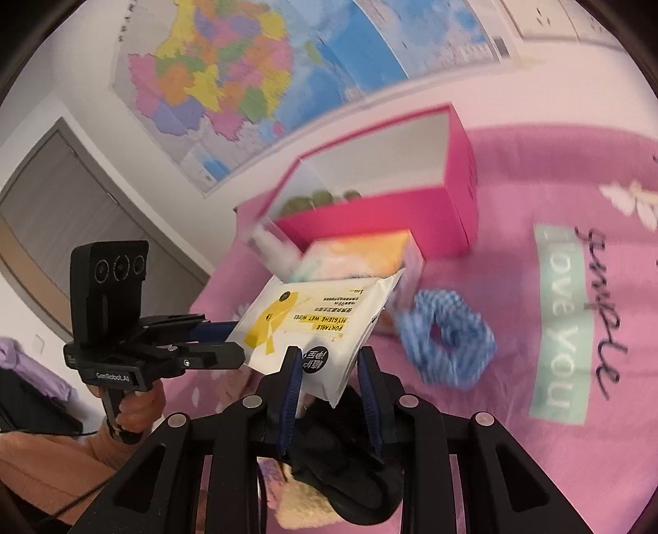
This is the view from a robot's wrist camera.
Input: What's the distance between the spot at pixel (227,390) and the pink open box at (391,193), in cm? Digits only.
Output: 29.2
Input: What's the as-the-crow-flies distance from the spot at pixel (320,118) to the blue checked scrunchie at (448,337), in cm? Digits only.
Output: 39.5
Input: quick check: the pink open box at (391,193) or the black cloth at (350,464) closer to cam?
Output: black cloth
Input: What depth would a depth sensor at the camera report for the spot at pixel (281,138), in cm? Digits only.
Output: 43.5
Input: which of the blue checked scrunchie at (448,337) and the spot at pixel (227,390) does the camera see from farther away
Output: spot at pixel (227,390)
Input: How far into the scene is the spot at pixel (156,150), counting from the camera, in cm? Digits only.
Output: 64.5
